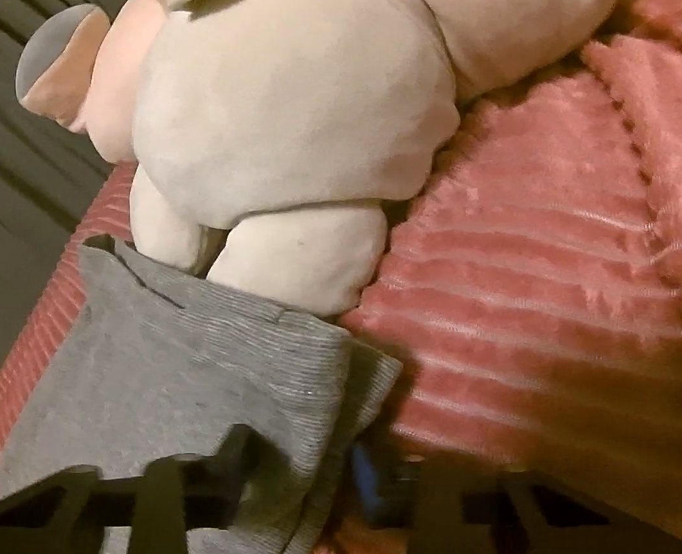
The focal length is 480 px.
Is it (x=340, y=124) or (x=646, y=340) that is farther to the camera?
(x=340, y=124)

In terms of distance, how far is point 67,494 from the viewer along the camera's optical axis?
68mm

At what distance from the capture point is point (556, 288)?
12.9cm

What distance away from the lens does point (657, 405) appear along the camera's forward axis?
95mm

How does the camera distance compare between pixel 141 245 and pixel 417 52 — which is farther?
pixel 141 245

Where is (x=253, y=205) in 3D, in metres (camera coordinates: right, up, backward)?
(-0.029, 0.024, -0.154)

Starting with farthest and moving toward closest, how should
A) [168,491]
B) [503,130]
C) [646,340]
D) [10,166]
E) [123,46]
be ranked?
1. [10,166]
2. [123,46]
3. [503,130]
4. [646,340]
5. [168,491]

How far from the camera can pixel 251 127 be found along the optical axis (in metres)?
0.139

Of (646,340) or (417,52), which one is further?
(417,52)

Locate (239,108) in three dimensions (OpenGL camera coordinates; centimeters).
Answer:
(-3.0, 5.3, -13.8)

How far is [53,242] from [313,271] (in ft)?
3.822

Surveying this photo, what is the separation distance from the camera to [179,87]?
0.143 metres

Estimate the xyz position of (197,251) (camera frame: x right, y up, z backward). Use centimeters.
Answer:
(-6.1, 1.2, -19.7)

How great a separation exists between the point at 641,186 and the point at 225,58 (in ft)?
0.449

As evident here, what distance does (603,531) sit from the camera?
0.194 ft

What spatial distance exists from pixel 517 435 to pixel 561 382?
0.060ft

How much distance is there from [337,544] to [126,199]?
0.357m

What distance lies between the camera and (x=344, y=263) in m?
0.160

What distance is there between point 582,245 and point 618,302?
0.023 metres

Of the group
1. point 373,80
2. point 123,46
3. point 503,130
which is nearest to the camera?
point 373,80

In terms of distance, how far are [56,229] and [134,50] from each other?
3.307 feet

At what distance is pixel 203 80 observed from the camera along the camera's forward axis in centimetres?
13.9

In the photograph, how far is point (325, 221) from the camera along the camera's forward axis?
0.509 feet
